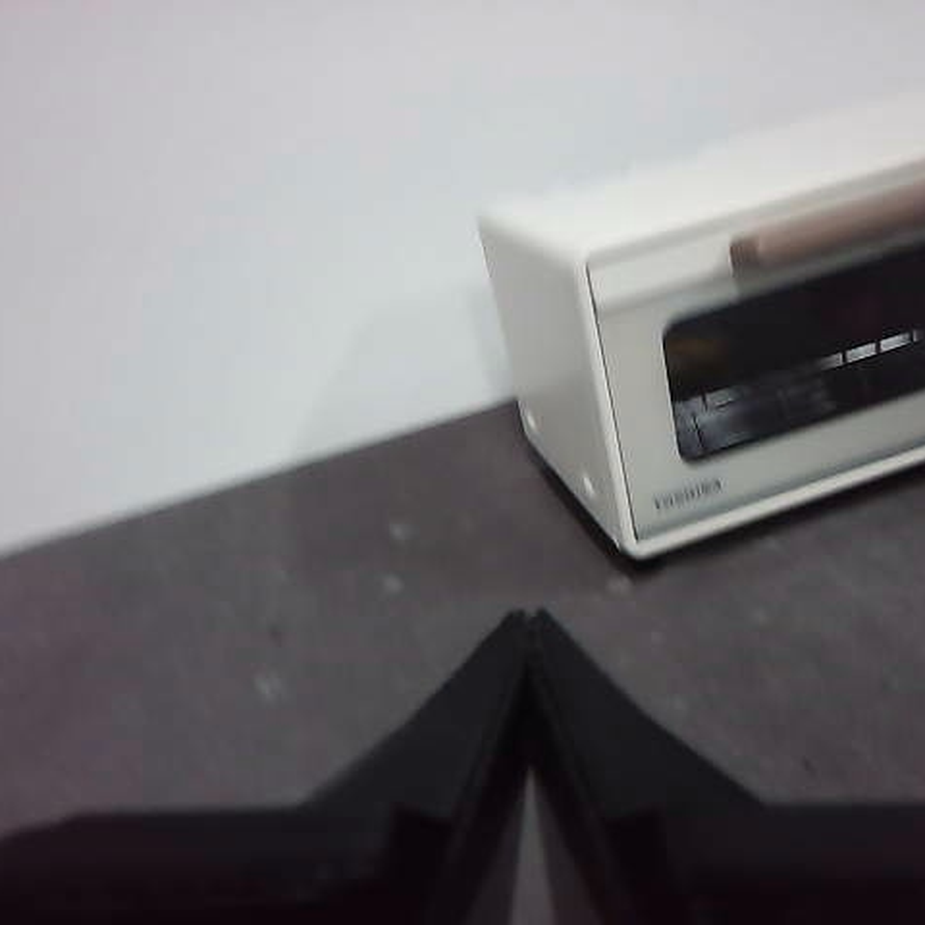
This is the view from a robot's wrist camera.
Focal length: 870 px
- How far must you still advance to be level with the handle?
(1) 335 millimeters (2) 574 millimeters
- 1
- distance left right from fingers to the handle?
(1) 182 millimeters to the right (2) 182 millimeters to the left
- 1
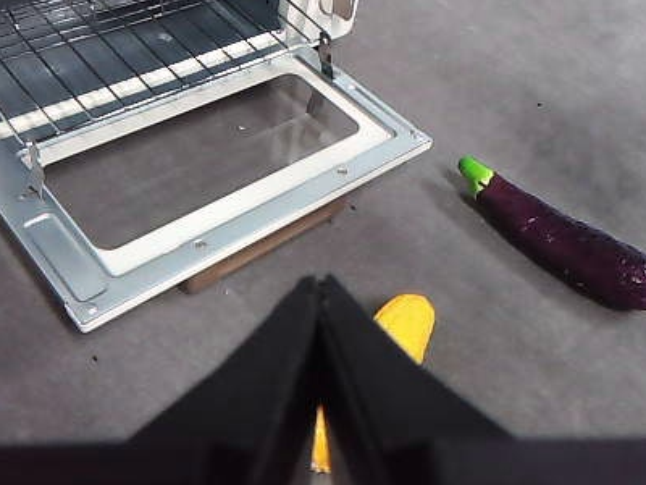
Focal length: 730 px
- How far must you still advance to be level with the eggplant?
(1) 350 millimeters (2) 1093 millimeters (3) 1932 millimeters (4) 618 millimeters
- 1
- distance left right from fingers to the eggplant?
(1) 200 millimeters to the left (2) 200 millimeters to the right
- 2
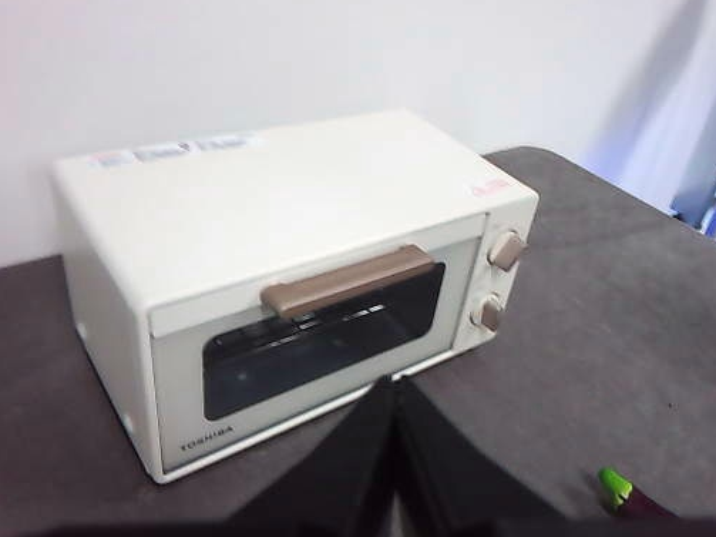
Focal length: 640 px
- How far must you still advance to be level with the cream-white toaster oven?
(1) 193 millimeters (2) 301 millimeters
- 2
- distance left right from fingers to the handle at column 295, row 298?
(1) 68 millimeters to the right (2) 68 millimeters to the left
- 2
